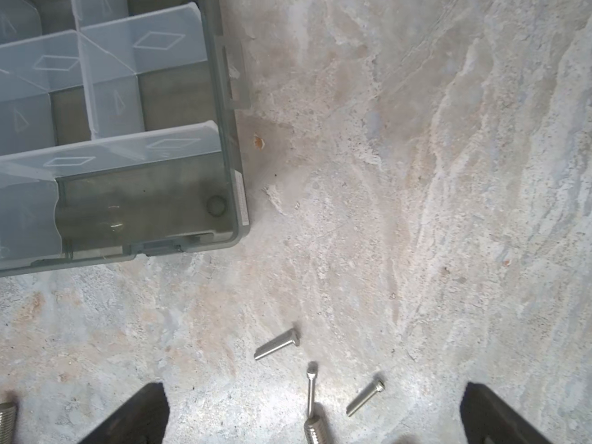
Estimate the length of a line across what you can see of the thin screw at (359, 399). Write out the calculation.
Physical size: about 3.4 cm
Endpoints: (346, 410), (382, 382)
Size in pixels = sqrt((382 - 346)^2 + (410 - 382)^2) = 46 px
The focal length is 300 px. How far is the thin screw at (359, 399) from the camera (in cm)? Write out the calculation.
Depth = focal length * physical size / size in pixels = 300 * 3.4 / 46 = 22.2 cm
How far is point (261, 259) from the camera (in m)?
0.23
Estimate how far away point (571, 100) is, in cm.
21.2
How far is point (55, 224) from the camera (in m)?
0.24
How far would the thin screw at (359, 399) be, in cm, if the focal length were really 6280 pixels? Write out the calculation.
Depth = focal length * physical size / size in pixels = 6280 * 3.4 / 46 = 464.2 cm
